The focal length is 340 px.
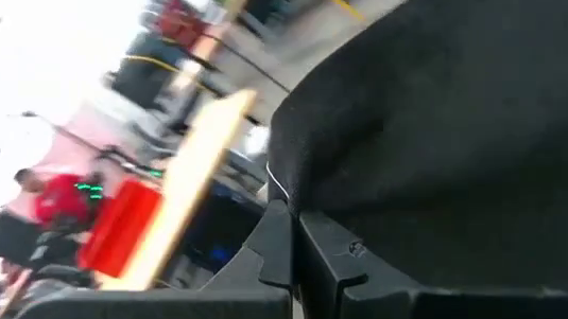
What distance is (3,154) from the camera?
3638 mm

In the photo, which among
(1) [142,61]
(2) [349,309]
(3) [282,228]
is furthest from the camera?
(1) [142,61]

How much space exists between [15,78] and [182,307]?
4.74 m

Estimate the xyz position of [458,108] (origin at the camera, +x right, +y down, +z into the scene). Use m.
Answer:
(0.072, -0.021, 0.146)

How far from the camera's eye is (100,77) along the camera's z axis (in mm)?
3856

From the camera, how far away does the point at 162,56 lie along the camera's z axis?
10.192ft

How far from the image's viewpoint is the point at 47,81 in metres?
3.71

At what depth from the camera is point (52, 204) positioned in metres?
3.18

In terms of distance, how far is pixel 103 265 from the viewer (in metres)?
2.11

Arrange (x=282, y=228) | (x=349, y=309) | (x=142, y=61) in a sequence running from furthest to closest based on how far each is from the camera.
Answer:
1. (x=142, y=61)
2. (x=282, y=228)
3. (x=349, y=309)

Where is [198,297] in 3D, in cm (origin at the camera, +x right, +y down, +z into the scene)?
(-0.9, 1.4, 3.5)

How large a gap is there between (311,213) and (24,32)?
15.554 ft

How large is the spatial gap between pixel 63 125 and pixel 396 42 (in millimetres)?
4492

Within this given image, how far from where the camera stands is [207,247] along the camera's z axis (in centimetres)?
255.1

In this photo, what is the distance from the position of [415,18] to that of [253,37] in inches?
164.43

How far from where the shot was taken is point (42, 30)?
11.956ft

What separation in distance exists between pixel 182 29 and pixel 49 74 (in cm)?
182.6

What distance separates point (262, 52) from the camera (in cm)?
407.9

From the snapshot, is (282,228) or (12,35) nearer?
(282,228)

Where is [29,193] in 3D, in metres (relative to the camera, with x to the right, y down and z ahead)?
(-2.651, 0.354, 3.419)

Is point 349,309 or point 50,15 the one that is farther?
point 50,15

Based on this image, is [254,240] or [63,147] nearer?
[254,240]

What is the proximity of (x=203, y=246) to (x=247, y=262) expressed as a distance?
8.607 feet
